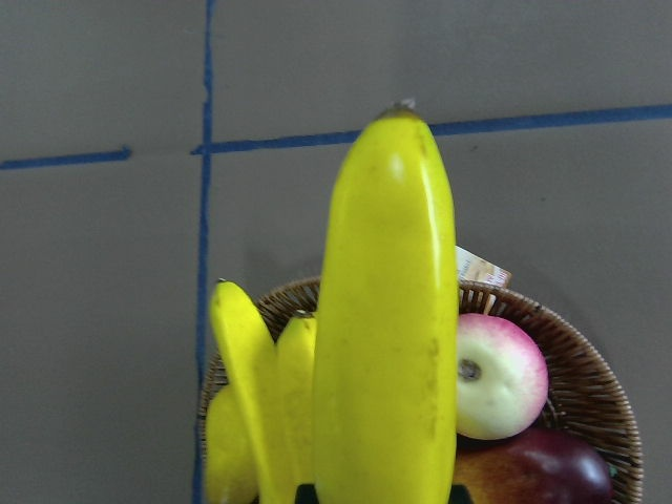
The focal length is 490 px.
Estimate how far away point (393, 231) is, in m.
0.117
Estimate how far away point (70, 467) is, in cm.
46.4
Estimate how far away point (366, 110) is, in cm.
40.9
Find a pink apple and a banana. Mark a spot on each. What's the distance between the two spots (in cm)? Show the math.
Pink apple: pixel (502, 373), depth ≈ 28.8 cm
Banana: pixel (385, 366), depth ≈ 11.4 cm
Difference across the image ≈ 9.8 cm
Depth difference = 28.8 - 11.4 = 17.4 cm
Straight-line distance = sqrt(difference across the image^2 + depth difference^2) = sqrt(9.8^2 + 17.4^2) = 20.0 cm
